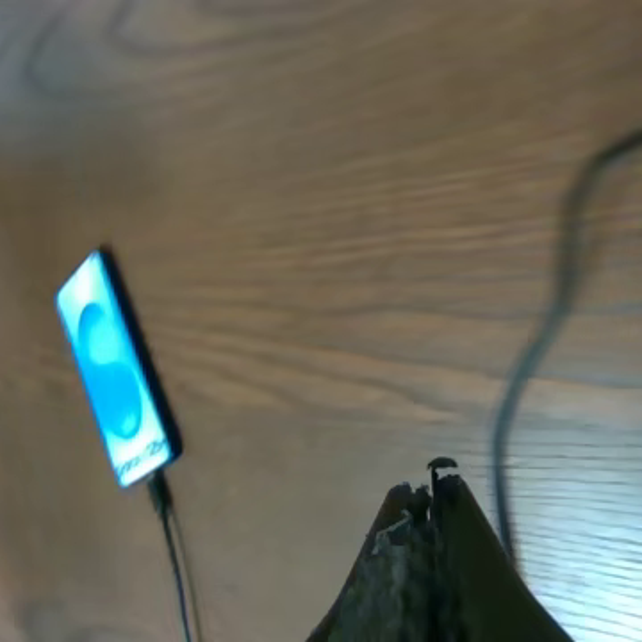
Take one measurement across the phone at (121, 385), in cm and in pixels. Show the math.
True size ≈ 15.6 cm
Opposite edges: (78, 267), (153, 472)
Size in pixels = sqrt((153 - 78)^2 + (472 - 267)^2) = 218 px
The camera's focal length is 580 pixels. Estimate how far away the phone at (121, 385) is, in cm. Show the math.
Distance from the camera = focal length * true size / size in pixels = 580 * 15.6 / 218 = 41.5 cm
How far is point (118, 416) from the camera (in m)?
0.399
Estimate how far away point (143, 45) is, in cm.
36.6
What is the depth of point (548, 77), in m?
0.234
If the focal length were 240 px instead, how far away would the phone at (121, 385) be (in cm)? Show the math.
Distance from the camera = focal length * true size / size in pixels = 240 * 15.6 / 218 = 17.2 cm
